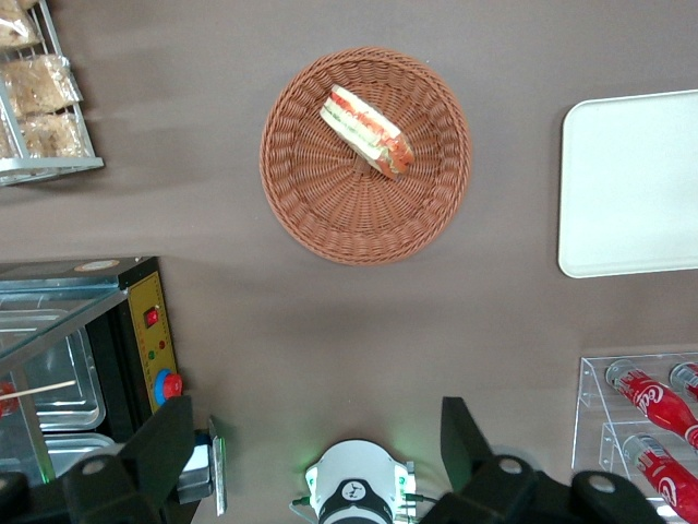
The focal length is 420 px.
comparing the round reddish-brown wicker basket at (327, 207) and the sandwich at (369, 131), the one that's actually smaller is the sandwich.
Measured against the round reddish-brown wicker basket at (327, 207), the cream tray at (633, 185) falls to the right in the image.
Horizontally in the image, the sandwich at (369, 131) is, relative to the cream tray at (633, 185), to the left.
